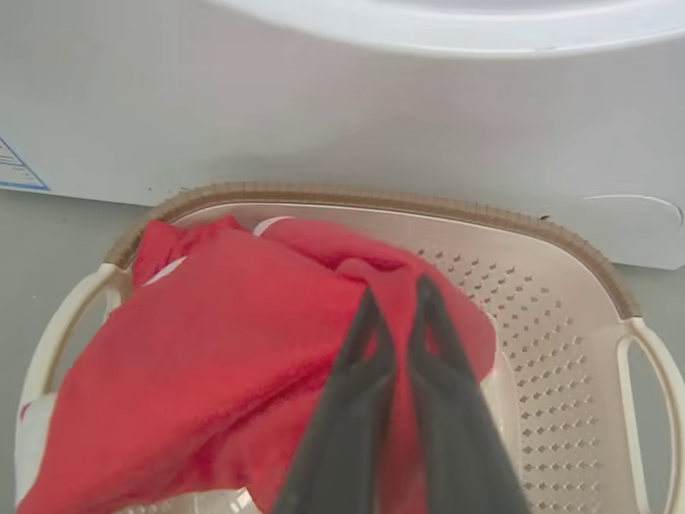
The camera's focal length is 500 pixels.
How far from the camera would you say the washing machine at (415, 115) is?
Approx. 0.278 metres.
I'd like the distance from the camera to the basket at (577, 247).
Approx. 0.291 metres.
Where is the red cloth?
The red cloth is in the basket.
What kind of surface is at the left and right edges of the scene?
It is a plain grey floor.
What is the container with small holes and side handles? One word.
Basket
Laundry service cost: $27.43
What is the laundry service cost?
The laundry service cost is $27.43.
